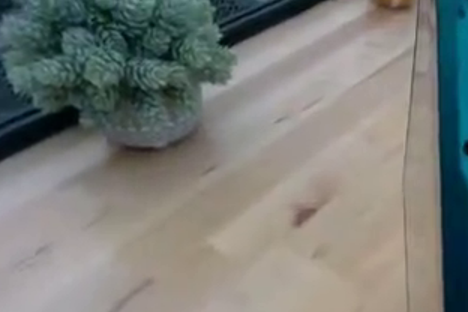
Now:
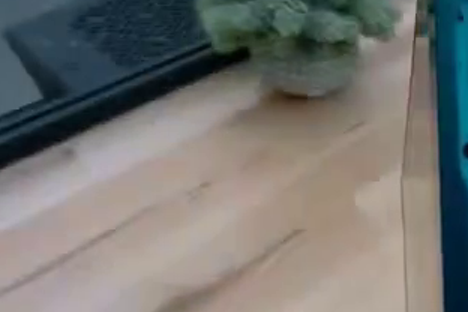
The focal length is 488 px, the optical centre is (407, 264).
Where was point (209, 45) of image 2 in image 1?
[38, 109]
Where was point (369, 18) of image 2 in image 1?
[193, 62]
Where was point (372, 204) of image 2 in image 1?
[230, 245]
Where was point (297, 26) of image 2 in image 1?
[111, 75]
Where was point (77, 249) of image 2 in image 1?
out of view
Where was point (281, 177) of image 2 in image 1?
[129, 230]
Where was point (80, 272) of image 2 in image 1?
out of view
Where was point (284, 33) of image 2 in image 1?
[97, 84]
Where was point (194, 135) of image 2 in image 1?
[30, 201]
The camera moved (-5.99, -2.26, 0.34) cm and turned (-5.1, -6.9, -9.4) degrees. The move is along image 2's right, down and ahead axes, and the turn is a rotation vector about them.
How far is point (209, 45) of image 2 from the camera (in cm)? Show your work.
Match in image 1: (38, 109)
Lens distortion: too large to triangulate
Depth ~ 43.3 cm
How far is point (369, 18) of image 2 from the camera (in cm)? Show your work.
Match in image 1: (193, 62)
Lens distortion: small
Corrected for the turn = (193, 62) rotated by (5.1, 6.9, 9.4) degrees = (291, -9)
Disparity in x = 291 - 369 = -78 px
Pixels from centre = 291 - 407 = -116 px
Depth = (focal length * move right - pixels from centre * move ahead) / disparity = (488 * (-5.99) - (-116) * 0.34) / (-78) = (-2923.12 - (-39.44)) / (-78) = -2883.68 / (-78) = 37.0 cm
